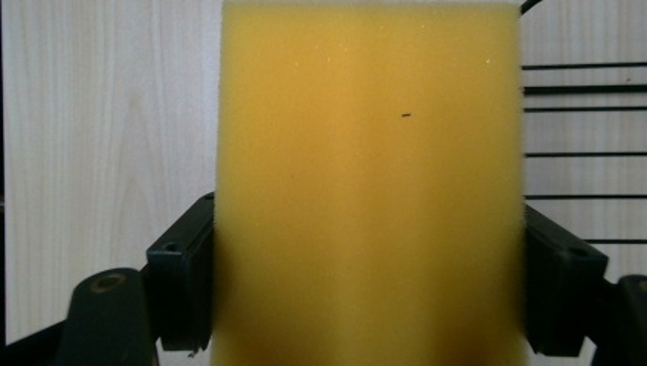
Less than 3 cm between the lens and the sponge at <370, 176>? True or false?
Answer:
false
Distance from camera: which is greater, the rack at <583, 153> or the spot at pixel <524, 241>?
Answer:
That's the rack at <583, 153>.
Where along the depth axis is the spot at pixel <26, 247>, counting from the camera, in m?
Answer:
I'd say 0.174 m.
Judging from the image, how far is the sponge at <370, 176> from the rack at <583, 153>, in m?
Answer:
Close to 0.162 m.
